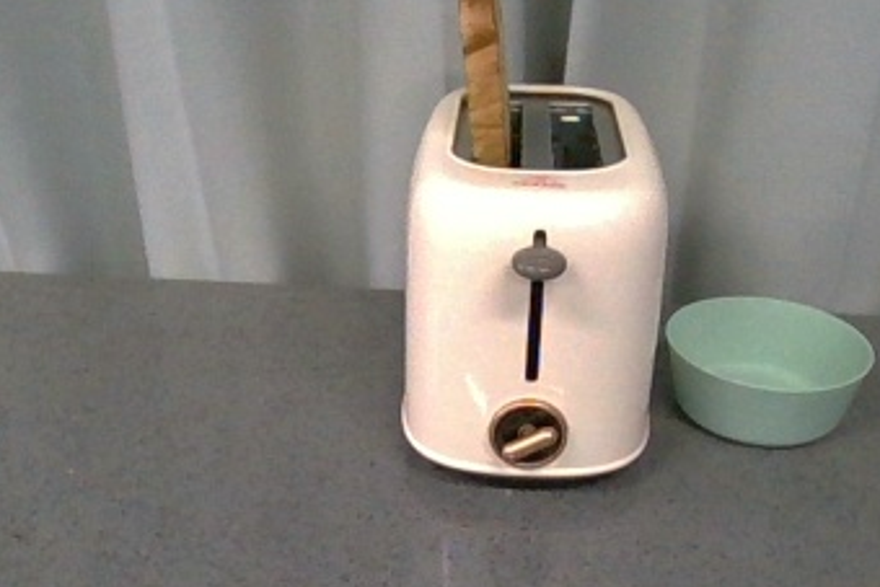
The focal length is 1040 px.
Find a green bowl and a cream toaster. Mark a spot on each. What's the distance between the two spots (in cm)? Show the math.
Green bowl: at (790, 355), depth: about 65.9 cm
Cream toaster: at (537, 257), depth: about 46.0 cm
Difference in the image plane: about 18.0 cm
Depth difference = 65.9 - 46.0 = 19.9 cm
Distance = sqrt(difference in the image plane^2 + depth difference^2) = sqrt(18.0^2 + 19.9^2) = 26.8 cm
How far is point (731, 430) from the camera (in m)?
0.59
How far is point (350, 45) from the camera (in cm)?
69.3
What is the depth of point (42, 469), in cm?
56.9
